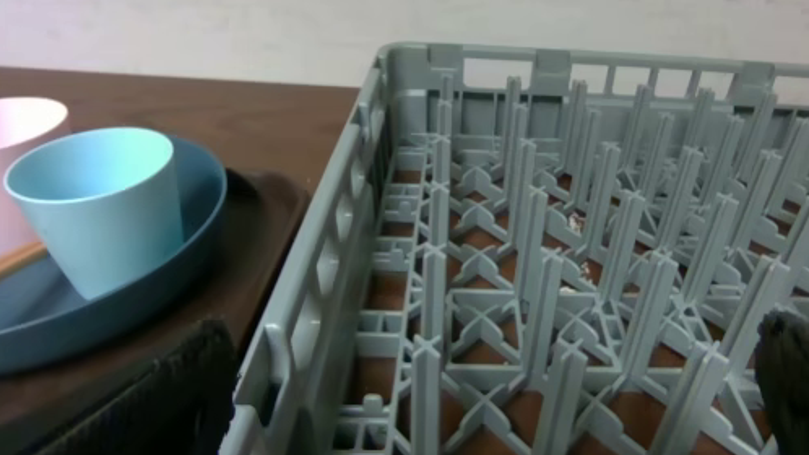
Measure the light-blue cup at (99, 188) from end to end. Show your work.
Real span ~ 9.1 cm
Opposite edges: (73, 135), (143, 275)
Apparent span = sqrt((143 - 73)**2 + (275 - 135)**2) = 157 px
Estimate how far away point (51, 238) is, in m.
0.269
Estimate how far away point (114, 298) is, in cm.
26.8
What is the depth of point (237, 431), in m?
0.116
